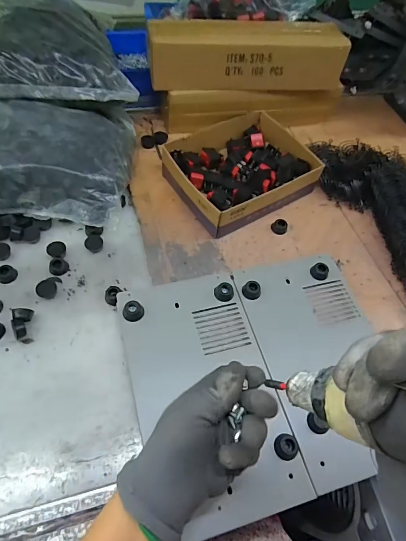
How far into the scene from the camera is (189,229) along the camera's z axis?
1.789 ft

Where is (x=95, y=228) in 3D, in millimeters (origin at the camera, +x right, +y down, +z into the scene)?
(-153, -59, 519)

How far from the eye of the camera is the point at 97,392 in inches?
16.11

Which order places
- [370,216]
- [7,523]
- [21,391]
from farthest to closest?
[370,216] → [21,391] → [7,523]

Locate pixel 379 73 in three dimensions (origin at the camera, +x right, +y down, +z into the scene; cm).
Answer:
(38.0, -42.5, 78.7)

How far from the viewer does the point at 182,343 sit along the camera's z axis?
436 millimetres

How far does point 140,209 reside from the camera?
21.83 inches

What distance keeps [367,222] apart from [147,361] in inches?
16.19

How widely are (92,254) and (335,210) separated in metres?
0.385

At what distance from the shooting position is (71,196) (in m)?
0.511

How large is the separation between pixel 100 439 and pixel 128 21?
0.869m

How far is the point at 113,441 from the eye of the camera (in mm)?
384

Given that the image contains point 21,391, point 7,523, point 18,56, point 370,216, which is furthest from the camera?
point 370,216

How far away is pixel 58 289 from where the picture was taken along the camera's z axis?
1.549 ft

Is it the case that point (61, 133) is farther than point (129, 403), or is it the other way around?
point (61, 133)

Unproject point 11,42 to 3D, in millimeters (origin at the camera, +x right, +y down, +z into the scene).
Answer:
(-265, -314, 503)

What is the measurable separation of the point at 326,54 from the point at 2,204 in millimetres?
531

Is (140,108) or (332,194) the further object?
(140,108)

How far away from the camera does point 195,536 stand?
1.096 ft

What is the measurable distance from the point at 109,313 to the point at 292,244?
28.3 centimetres

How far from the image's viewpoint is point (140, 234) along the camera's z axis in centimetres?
53.0

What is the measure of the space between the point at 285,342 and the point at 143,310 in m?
0.178

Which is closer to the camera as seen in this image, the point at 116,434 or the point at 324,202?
the point at 116,434
